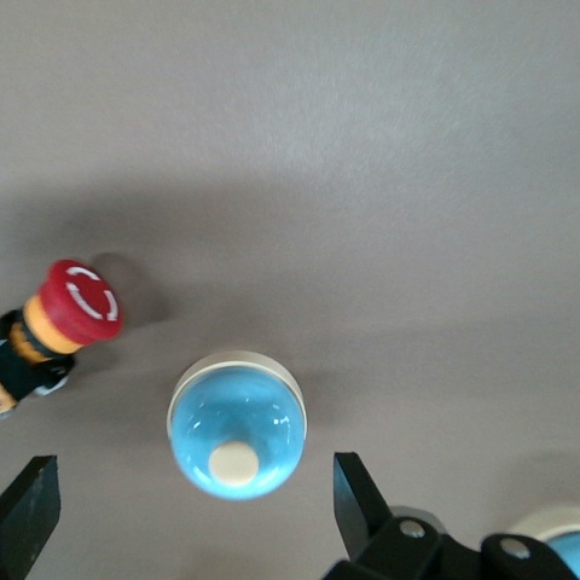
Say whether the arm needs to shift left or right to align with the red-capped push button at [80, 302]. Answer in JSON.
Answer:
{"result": "left"}
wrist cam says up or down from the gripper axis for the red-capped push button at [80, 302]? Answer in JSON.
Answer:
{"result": "up"}
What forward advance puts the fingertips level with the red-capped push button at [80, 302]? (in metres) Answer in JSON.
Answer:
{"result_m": 0.028}
